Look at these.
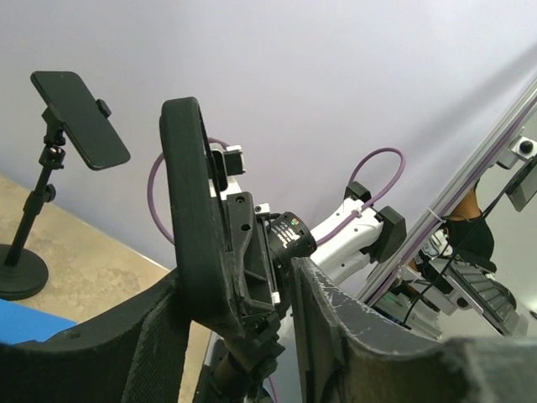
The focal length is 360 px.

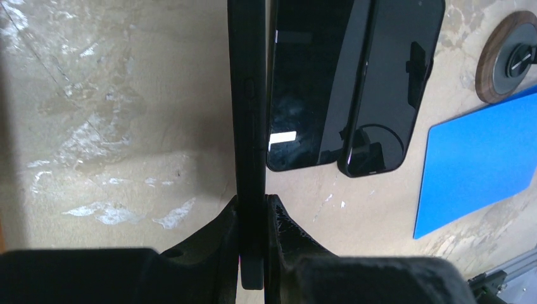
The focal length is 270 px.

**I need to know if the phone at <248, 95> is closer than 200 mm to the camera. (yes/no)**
Yes.

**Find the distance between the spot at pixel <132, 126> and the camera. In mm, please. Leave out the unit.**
157

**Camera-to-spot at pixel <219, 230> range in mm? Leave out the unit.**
95

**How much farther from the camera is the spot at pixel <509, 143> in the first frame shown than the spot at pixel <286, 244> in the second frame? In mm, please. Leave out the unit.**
647

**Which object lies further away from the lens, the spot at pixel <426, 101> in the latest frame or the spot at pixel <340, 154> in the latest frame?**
spot at pixel <426, 101> in the latest frame

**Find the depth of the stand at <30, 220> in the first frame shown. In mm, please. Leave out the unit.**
521

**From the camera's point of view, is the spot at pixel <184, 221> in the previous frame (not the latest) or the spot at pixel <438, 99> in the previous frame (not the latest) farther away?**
spot at pixel <438, 99> in the previous frame (not the latest)

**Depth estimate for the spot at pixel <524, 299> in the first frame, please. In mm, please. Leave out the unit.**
2768

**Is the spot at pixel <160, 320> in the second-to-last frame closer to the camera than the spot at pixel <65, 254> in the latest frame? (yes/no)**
No.

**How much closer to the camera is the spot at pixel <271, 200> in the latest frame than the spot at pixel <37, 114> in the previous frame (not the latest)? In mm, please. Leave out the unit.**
630

